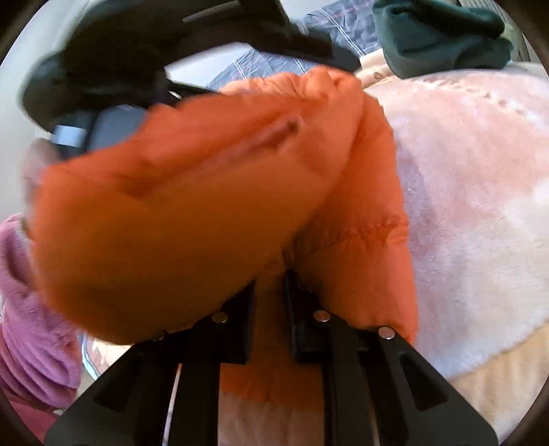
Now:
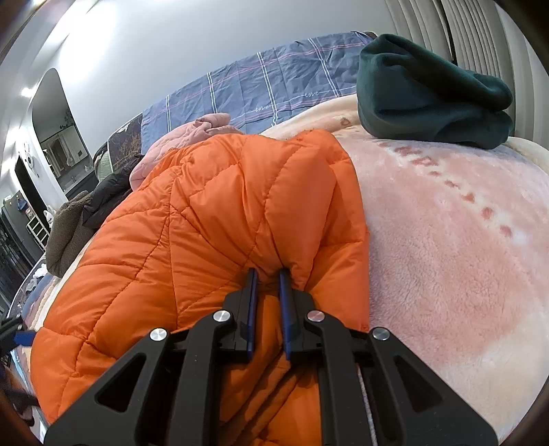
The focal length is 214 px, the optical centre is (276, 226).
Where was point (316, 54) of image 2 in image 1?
[331, 21]
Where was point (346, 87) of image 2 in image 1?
[368, 46]
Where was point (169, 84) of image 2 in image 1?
[198, 79]
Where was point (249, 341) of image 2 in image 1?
on the gripper
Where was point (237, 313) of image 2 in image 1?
on the gripper
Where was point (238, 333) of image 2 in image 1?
on the gripper
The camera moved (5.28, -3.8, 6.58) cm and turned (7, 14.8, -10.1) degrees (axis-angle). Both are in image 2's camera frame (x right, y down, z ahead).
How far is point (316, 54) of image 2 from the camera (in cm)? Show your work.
Match in image 1: (331, 21)
Lens distortion: too large to triangulate
Depth ≈ 83.2 cm
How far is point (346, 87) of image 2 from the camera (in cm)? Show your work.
Match in image 1: (368, 46)
Lens distortion: too large to triangulate
Depth ≈ 83.6 cm
